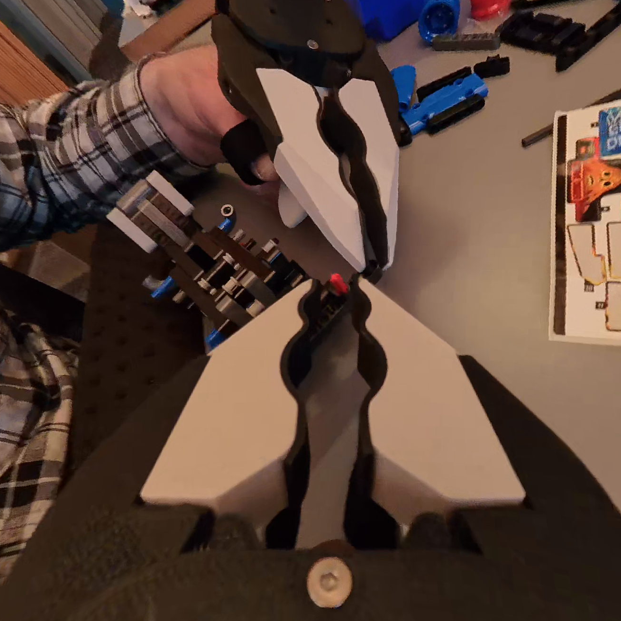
What depth would a depth sensor at the camera report for pixel column 77, row 38?
=> about 4.129 metres
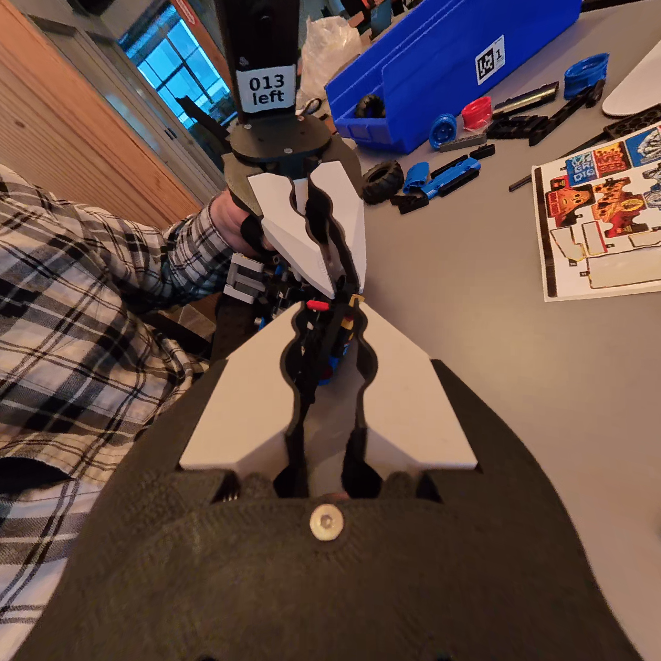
What depth would a depth sensor at the camera report for pixel column 551, row 367?
=> about 0.148 metres
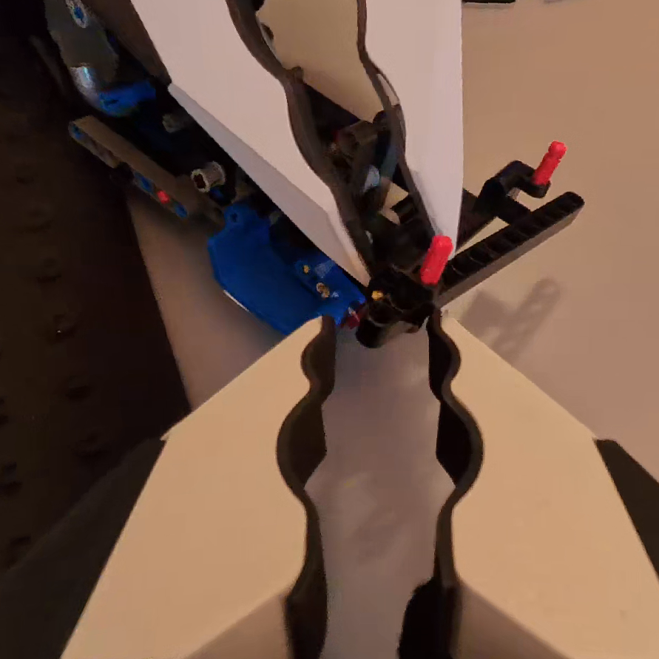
What depth would a depth sensor at the camera report for pixel column 1, row 241?
=> about 0.213 metres
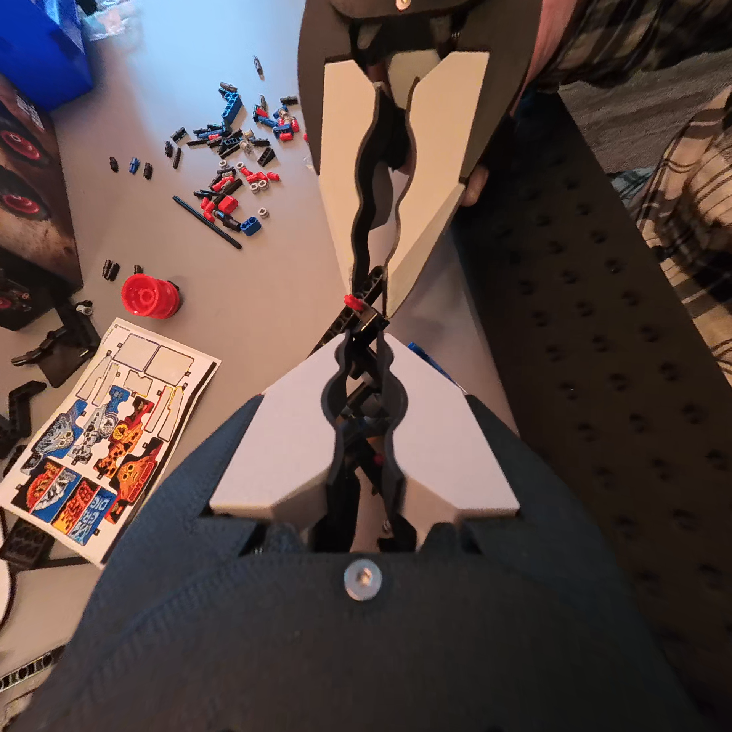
What depth would a depth sensor at the camera report for pixel column 526, row 469?
=> about 0.072 metres
